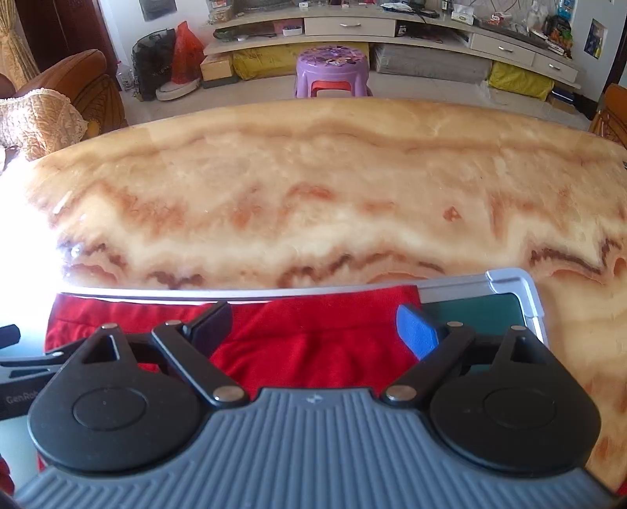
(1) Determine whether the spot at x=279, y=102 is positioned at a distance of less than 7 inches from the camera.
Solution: No.
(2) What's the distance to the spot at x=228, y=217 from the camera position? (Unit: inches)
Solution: 10.5 inches.
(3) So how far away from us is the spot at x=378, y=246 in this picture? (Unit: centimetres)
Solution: 24.3 centimetres.
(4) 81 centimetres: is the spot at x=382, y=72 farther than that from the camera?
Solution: Yes.
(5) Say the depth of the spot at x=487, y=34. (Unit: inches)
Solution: 43.5 inches.
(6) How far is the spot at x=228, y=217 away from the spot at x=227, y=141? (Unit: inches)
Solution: 4.9 inches.
